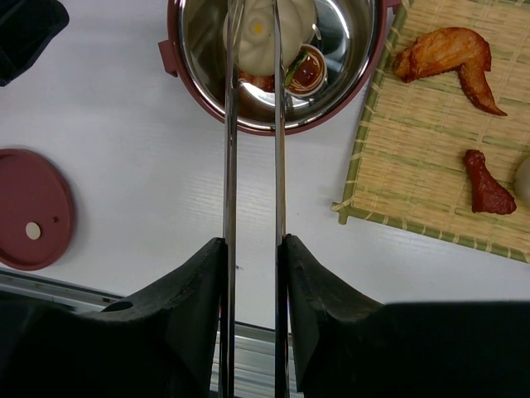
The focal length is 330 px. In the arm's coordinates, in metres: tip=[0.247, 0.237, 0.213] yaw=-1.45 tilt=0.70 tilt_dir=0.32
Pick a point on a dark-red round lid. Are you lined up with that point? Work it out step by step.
Dark-red round lid: pixel (36, 198)
Going straight down, the gripper lands at: (293, 185)
Offset right in the picture: about -0.302 m
Offset up in the picture: about -0.017 m
Picture right, in the arm's axes = (cos(yaw), sin(yaw)) = (cos(-1.45), sin(-1.45)) = (0.121, -0.993)
Picture up, in the arm's axes = (-sin(yaw), cos(yaw)) = (0.993, 0.121)
Move = offset right * picture right + offset up * picture up = -0.302 * (0.121, -0.993) + (-0.017) * (0.993, 0.121) = (-0.053, 0.298) m
Goal = tip + move = (0.247, 0.237) + (-0.053, 0.298) = (0.194, 0.535) m
Distance to move = sqrt((-0.053)^2 + 0.298^2) = 0.303 m
Lined up (within 0.02 m)? 0.303 >= 0.02, so no
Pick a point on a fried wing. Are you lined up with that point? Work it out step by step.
Fried wing: pixel (448, 49)
Going straight down, the gripper lands at: (293, 185)
Offset right in the picture: about 0.126 m
Offset up in the picture: about 0.115 m
Picture right, in the arm's axes = (cos(yaw), sin(yaw)) = (cos(-1.45), sin(-1.45)) = (0.121, -0.993)
Picture up, in the arm's axes = (-sin(yaw), cos(yaw)) = (0.993, 0.121)
Move = offset right * picture right + offset up * picture up = 0.126 * (0.121, -0.993) + 0.115 * (0.993, 0.121) = (0.129, -0.111) m
Goal = tip + move = (0.247, 0.237) + (0.129, -0.111) = (0.376, 0.126) m
Distance to move = sqrt(0.129^2 + (-0.111)^2) = 0.170 m
Lined up (within 0.02 m)? 0.170 >= 0.02, so no
